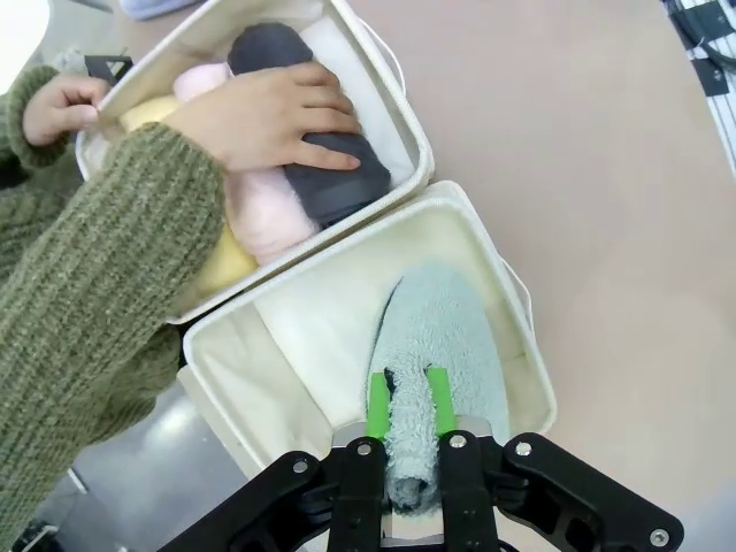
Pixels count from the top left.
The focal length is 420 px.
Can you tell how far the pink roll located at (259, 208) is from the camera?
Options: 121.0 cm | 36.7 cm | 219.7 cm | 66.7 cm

36.7 cm

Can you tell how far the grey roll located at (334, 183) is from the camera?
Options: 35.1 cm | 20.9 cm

35.1 cm

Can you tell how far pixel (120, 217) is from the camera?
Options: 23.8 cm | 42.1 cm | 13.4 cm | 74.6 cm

23.8 cm

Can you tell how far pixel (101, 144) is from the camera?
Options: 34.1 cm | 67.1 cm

34.1 cm

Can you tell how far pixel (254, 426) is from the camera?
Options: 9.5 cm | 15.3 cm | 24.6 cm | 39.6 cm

39.6 cm

